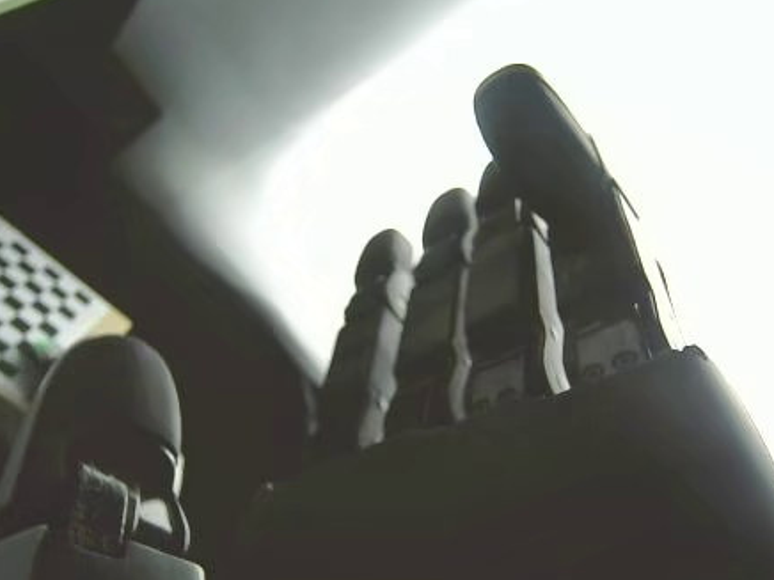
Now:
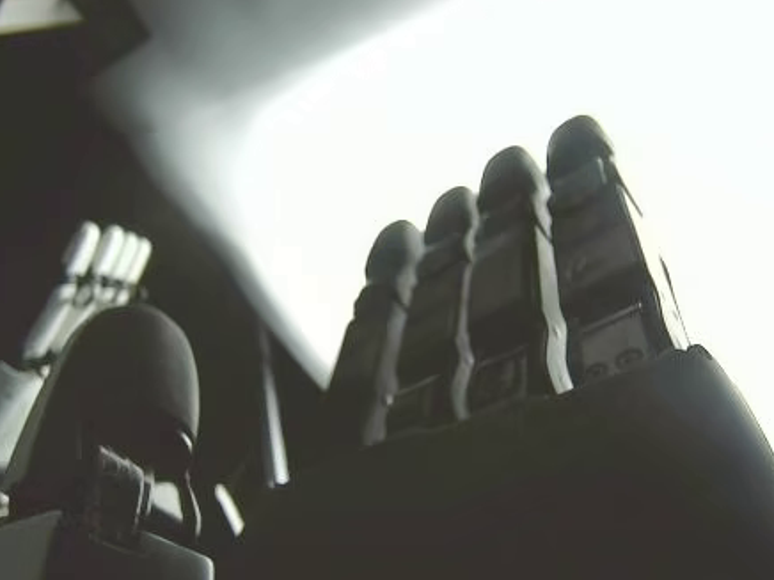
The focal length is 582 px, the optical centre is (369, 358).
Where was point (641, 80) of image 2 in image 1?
[638, 78]
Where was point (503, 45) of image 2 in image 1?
[490, 66]
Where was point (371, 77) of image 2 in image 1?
[368, 119]
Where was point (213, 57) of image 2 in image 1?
[221, 124]
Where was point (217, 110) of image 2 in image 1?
[232, 173]
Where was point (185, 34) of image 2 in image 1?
[193, 106]
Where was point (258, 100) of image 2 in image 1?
[267, 158]
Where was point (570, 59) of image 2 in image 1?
[560, 69]
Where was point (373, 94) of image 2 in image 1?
[372, 136]
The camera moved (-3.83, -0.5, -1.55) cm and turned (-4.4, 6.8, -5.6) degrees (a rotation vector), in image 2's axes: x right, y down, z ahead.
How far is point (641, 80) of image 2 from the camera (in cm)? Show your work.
Match in image 1: (638, 78)
Lens distortion: small
Corrected for the turn = (638, 78) rotated by (4.4, -6.8, 5.6) degrees = (594, 61)
Shift in x = 594 - 641 = -47 px
Pixels from centre = 594 - 369 = 225 px
Depth = (focal length * move right - pixels from centre * move ahead) / shift = (582 * (-3.83) - 225 * (-1.55)) / (-47) = (-2229.06 - (-348.75)) / (-47) = -1880.31 / (-47) = 40.0 cm
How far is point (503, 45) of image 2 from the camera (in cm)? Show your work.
Match in image 1: (490, 66)
Lens distortion: small
Corrected for the turn = (490, 66) rotated by (4.4, -6.8, 5.6) degrees = (453, 25)
Shift in x = 453 - 503 = -50 px
Pixels from centre = 453 - 369 = 84 px
Depth = (focal length * move right - pixels from centre * move ahead) / shift = (582 * (-3.83) - 84 * (-1.55)) / (-50) = (-2229.06 - (-130.2)) / (-50) = -2098.86 / (-50) = 42.0 cm
